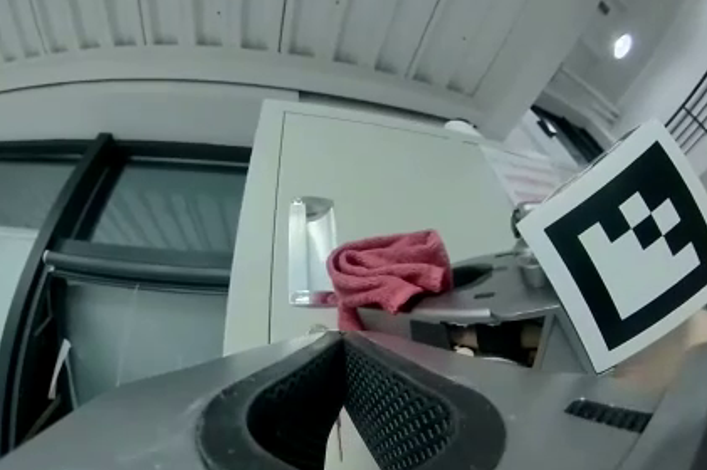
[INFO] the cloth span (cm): 7.0
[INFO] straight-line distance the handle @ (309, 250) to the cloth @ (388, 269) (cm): 8.8
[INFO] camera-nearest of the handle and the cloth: cloth
